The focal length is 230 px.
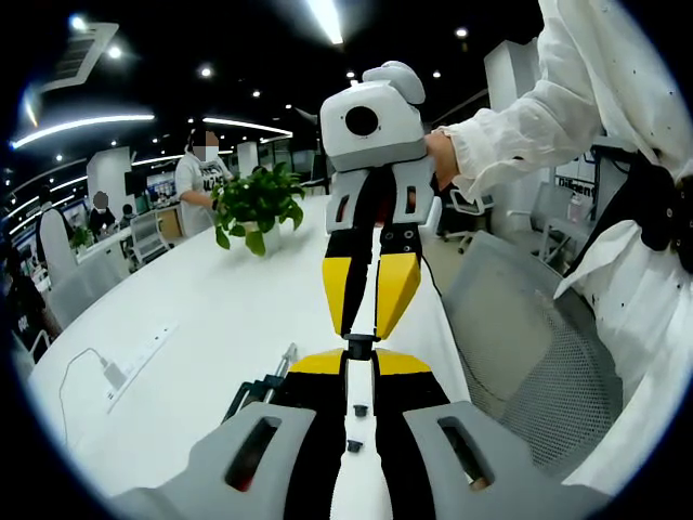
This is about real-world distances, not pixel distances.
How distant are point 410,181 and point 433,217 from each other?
33 millimetres

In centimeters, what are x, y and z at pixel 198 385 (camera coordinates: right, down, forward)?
(-25.1, 21.2, 26.0)

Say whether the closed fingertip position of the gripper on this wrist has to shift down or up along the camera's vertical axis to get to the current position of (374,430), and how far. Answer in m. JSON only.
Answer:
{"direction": "down", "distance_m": 0.152}

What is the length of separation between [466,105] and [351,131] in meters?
4.237

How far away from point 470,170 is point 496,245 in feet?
0.529

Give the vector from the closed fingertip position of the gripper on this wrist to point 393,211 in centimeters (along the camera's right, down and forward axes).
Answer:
(2.3, -8.7, 3.6)

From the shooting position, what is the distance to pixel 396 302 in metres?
0.120

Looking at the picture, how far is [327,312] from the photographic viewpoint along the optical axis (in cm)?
45.0

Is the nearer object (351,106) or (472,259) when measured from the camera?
(351,106)

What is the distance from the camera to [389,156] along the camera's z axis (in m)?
0.164

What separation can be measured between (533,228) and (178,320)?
2.311 metres

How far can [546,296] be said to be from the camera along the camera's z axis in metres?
0.215

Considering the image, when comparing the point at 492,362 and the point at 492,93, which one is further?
the point at 492,93

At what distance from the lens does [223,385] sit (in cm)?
27.0

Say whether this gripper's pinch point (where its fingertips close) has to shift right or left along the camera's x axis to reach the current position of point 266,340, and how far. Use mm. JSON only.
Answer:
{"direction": "left", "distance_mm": 162}

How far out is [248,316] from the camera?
0.439 m

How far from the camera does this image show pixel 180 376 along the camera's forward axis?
266mm

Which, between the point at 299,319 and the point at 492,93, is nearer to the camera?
the point at 299,319

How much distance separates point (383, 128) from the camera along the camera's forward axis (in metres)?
0.144

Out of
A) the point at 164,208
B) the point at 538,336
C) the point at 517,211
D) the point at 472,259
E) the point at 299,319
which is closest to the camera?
the point at 538,336

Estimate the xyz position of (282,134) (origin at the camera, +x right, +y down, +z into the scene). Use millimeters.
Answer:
(-1897, -3126, 5233)

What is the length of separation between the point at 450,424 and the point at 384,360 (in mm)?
47

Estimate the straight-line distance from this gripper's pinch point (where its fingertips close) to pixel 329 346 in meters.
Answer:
0.267

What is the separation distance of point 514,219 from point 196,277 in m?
2.351

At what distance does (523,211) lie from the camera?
1.625 meters

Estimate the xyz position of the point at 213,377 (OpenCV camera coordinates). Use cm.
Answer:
(-22.9, 20.2, 28.1)

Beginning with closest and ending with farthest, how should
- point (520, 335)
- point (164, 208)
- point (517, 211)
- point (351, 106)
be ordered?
1. point (351, 106)
2. point (520, 335)
3. point (517, 211)
4. point (164, 208)
